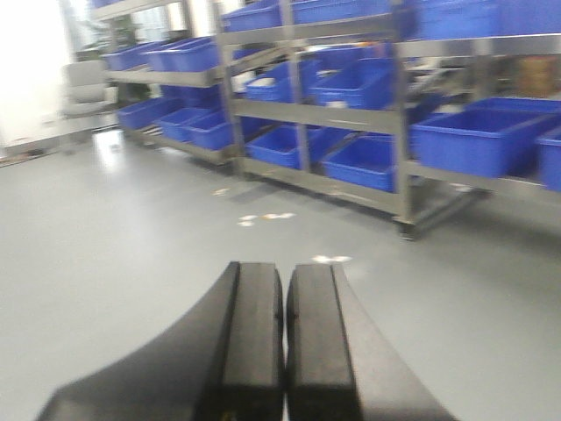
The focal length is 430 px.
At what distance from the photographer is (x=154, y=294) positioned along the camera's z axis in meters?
1.960

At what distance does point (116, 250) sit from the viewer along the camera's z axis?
2443 mm

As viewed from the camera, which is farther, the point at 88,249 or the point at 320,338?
the point at 88,249

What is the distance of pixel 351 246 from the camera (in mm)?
1933

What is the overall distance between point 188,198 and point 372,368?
9.796ft

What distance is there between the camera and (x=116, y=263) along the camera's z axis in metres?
2.291

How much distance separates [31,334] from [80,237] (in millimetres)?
962

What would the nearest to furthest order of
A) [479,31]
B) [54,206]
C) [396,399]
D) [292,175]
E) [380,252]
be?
1. [396,399]
2. [479,31]
3. [380,252]
4. [292,175]
5. [54,206]

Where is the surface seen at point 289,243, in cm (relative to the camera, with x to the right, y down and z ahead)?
(8.7, 26.1, 210.8)

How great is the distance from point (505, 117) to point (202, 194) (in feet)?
6.557

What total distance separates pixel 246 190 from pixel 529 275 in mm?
1803

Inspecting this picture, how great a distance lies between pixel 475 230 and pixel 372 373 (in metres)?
2.048

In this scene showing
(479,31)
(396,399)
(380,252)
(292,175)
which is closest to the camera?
(396,399)

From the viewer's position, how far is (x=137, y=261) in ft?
7.478

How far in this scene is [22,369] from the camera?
1695 mm

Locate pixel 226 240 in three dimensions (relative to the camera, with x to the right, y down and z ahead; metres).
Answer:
(-0.242, 0.271, 2.301)

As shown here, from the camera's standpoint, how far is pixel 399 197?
1615mm

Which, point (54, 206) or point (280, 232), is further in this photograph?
point (54, 206)

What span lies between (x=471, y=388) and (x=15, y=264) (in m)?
2.424

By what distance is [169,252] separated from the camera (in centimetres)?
233.3

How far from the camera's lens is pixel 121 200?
3.250m

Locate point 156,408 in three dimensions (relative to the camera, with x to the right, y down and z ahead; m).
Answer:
(-0.016, 0.030, 0.060)
